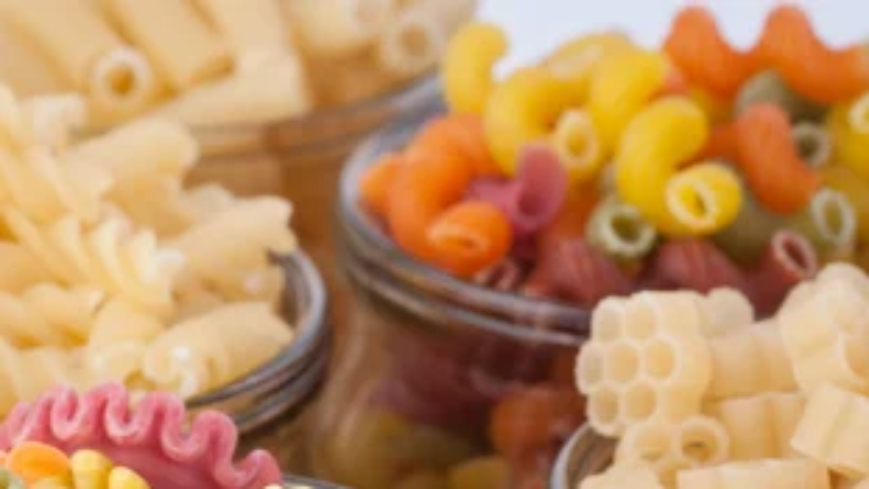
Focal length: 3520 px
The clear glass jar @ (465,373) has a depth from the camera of forty-seven centimetres.
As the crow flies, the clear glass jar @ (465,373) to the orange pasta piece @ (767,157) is five centimetres.
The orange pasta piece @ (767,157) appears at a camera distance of forty-seven centimetres.
